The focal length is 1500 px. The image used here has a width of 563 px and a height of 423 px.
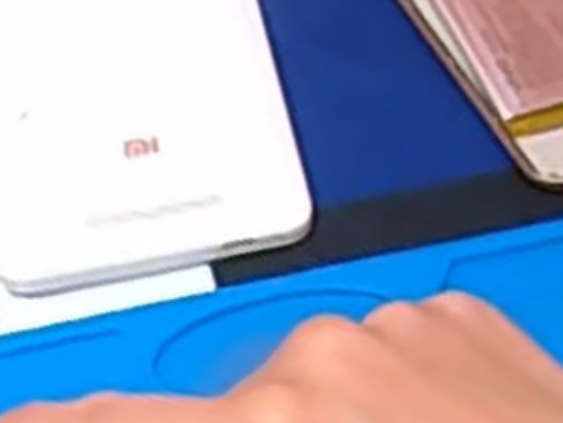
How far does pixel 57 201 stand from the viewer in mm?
369

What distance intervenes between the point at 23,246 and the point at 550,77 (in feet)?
0.461

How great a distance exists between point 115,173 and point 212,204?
2.7 cm

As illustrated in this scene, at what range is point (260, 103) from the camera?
38.6 centimetres

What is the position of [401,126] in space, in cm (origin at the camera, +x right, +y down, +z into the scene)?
(3.1, -2.2, 38.3)

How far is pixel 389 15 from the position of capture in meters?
0.410

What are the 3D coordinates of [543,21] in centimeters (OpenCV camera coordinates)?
(7.1, -5.2, 40.2)

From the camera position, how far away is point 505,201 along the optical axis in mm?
369

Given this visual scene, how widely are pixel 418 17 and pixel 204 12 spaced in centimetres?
5.8

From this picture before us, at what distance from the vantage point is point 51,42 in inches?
15.78

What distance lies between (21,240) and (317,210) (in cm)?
7.0

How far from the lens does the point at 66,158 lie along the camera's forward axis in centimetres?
37.7

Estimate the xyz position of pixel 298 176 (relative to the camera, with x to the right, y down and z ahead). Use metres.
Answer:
(0.004, -0.009, 0.371)

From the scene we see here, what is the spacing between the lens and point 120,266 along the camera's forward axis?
1.188 ft

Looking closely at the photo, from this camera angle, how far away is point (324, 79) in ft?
1.288

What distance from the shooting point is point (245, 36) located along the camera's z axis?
0.403m

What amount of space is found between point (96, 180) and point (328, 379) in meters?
0.123
